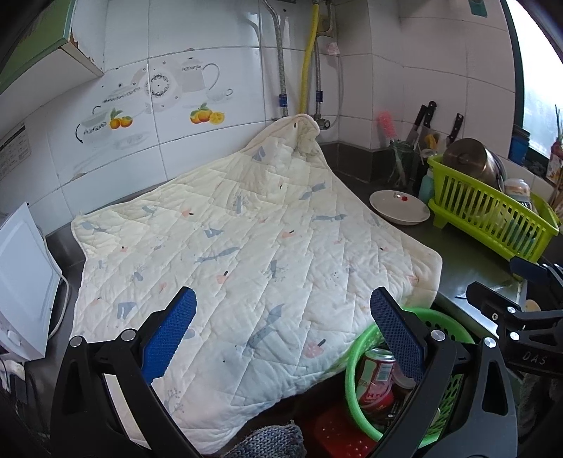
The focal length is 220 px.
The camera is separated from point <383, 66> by 54.7cm.
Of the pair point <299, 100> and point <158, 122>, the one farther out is point <299, 100>.
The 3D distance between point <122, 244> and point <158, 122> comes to 34.0cm.
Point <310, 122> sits 50.6cm from the camera.
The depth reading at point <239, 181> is 58.7cm.
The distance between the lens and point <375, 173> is 73.0cm.
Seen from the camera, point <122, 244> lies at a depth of 47.5cm.
